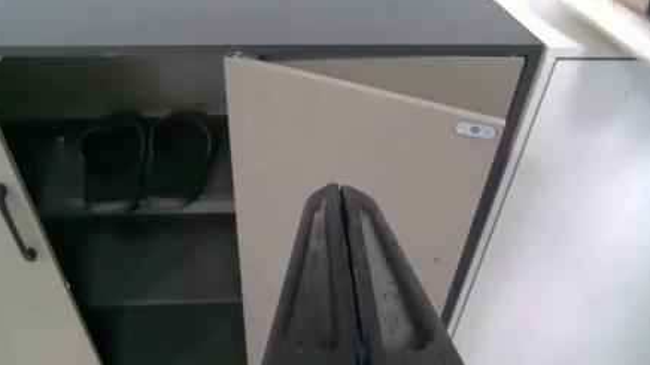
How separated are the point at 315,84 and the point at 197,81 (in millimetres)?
289

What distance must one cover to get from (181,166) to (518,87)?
0.939ft

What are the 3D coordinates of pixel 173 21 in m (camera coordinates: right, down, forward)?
(-0.105, -0.110, 0.340)

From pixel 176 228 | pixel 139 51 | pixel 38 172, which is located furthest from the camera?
pixel 176 228

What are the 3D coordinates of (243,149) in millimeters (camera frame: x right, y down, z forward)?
(-60, -24, 362)

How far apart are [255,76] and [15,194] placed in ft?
0.716

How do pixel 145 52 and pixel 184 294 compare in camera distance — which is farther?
pixel 184 294

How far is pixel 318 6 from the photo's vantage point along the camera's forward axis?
0.387 meters

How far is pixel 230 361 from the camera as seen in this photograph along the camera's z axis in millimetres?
637

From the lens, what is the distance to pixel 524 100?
14.48 inches

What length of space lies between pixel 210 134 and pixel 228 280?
18.4 centimetres

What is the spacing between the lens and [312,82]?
0.306 m

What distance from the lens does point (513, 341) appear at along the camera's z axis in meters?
0.563

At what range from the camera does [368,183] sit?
1.084 ft

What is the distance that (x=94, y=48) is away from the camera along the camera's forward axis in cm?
30.7

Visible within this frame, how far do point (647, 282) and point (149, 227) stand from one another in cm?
58.2

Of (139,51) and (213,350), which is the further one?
(213,350)

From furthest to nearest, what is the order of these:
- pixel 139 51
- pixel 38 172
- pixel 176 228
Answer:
pixel 176 228 > pixel 38 172 > pixel 139 51

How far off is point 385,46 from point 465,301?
294 mm

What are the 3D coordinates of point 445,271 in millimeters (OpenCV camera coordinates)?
(84, 63, 345)

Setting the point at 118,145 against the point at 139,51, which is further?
the point at 118,145

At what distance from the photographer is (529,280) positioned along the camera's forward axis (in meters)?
0.494

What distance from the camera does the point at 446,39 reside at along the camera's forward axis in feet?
1.126
